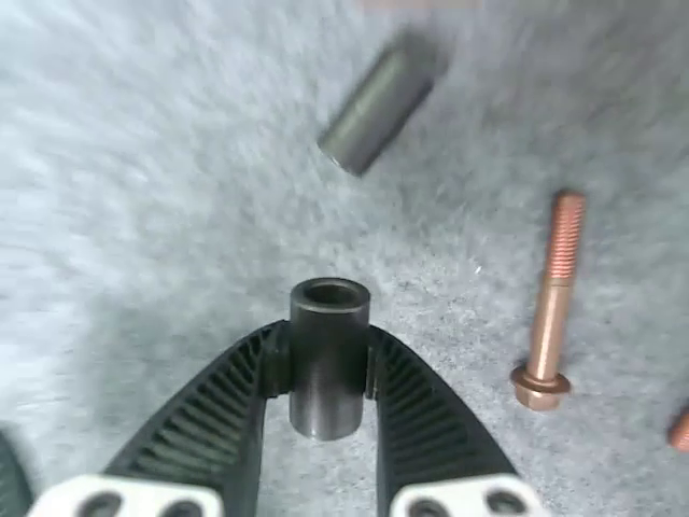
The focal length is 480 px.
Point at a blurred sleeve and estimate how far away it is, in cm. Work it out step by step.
Position in the image: (380, 102)
Endpoints: (337, 163), (432, 36)
Size in the image = sqrt((432 - 337)^2 + (163 - 36)^2) = 159 px
Physical size: about 4.7 cm
Distance from the camera = focal length * physical size / size in the image = 480 * 4.7 / 159 = 14.2 cm
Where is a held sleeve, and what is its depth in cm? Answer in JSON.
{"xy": [329, 312], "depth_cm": 10.9}
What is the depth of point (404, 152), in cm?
15.6
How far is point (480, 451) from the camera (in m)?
0.086
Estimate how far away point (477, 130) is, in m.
0.152
